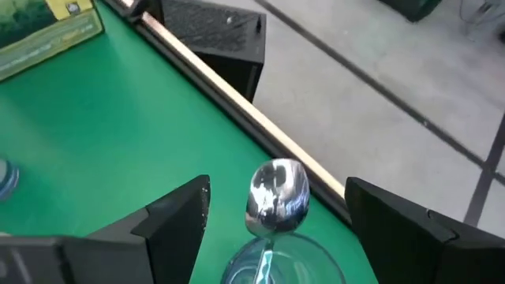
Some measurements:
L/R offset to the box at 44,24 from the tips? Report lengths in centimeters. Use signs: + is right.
-29.7
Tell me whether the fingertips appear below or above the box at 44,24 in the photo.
below
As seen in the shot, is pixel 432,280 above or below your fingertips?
below
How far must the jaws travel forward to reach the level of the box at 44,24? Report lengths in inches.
11.2
